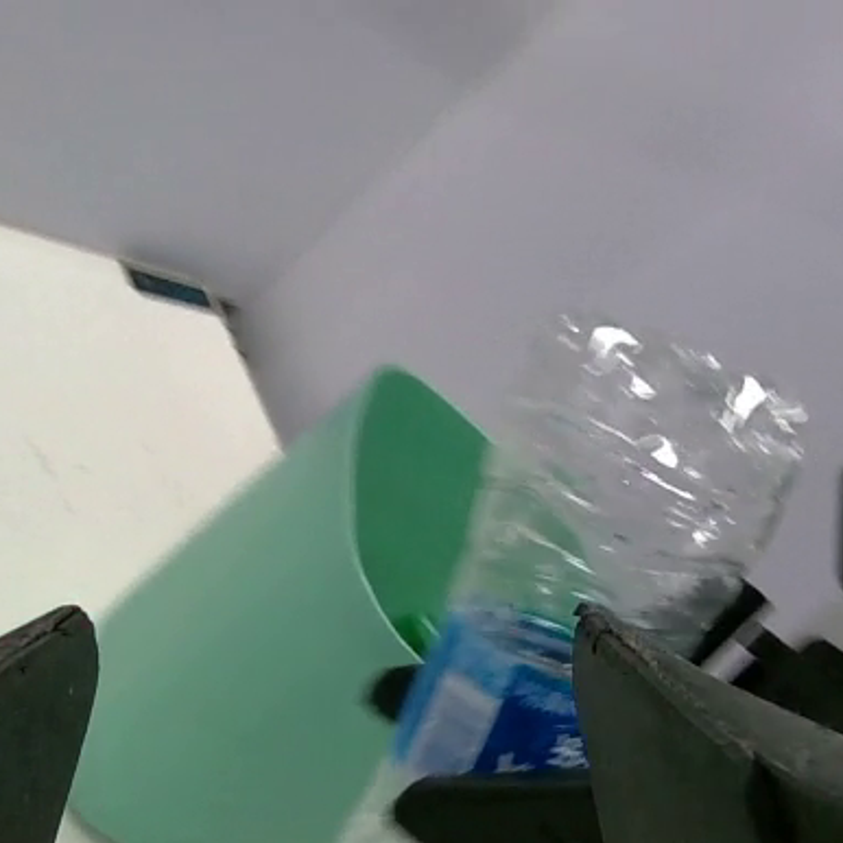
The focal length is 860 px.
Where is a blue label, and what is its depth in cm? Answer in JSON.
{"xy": [488, 708], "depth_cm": 20.1}
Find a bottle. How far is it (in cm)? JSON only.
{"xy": [643, 464], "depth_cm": 20.2}
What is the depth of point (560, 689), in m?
0.20
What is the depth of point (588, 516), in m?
0.20
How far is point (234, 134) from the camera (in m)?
0.71
